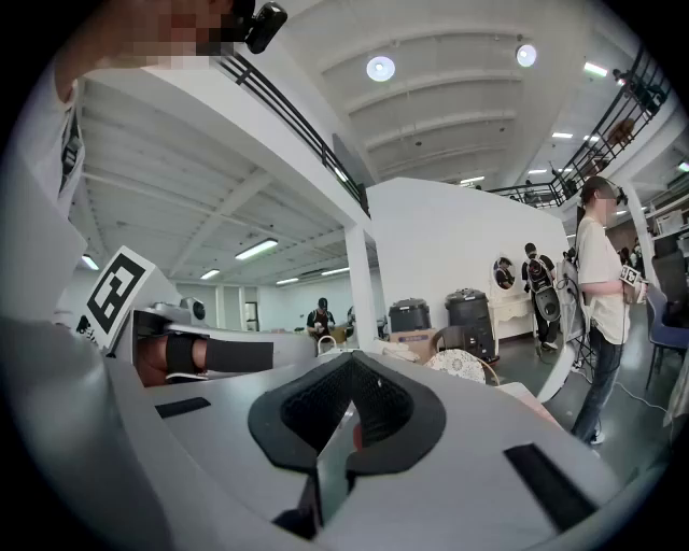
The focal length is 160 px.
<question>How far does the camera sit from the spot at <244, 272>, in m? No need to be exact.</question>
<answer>About 4.70 m from the camera.</answer>
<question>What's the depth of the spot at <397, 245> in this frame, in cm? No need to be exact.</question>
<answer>Around 296 cm.</answer>
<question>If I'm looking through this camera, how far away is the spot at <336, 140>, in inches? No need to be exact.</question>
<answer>Roughly 128 in.</answer>
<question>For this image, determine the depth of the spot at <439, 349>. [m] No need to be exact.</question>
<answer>Depth: 1.81 m.</answer>
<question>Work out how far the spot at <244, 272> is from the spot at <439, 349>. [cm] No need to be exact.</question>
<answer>It's about 546 cm.</answer>
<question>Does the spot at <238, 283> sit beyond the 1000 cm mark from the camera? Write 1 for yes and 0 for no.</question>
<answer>0</answer>
